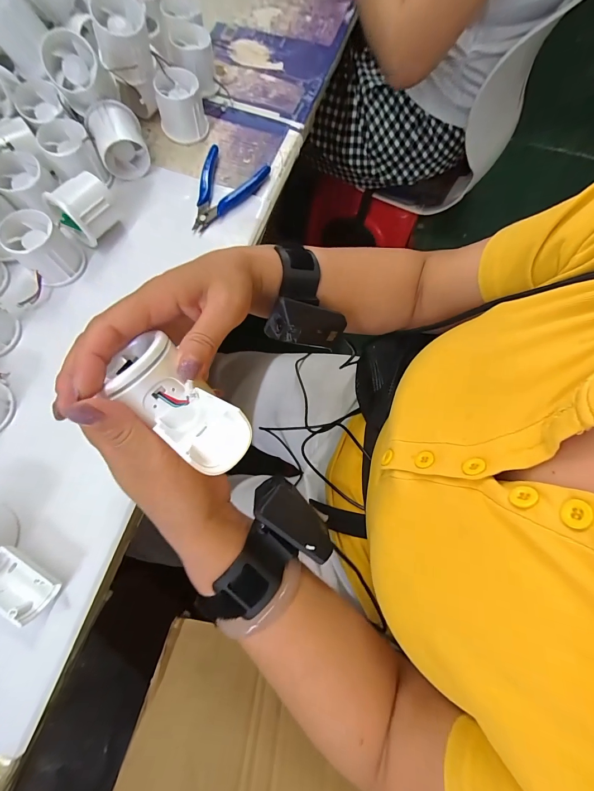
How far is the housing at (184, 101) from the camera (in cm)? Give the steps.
Edges: (171, 66), (190, 144)
Real span parallel to the image plane: about 10.0 cm
Apparent span = sqrt((190 - 171)^2 + (144 - 66)^2) = 80 px
Focal length: about 320 px
Distance = focal length * real span / apparent span = 320 * 10.0 / 80 = 40.0 cm
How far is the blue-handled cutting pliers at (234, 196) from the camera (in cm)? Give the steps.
Edges: (192, 230), (269, 165)
Real span parallel to the image plane: about 12.1 cm
Apparent span = sqrt((269 - 192)^2 + (230 - 165)^2) = 101 px
Distance = focal length * real span / apparent span = 320 * 12.1 / 101 = 38.3 cm
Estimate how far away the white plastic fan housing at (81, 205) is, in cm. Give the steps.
Edges: (60, 185), (111, 229)
Real span parallel to the image plane: about 7.3 cm
Apparent span = sqrt((111 - 60)^2 + (229 - 185)^2) = 67 px
Distance = focal length * real span / apparent span = 320 * 7.3 / 67 = 34.9 cm
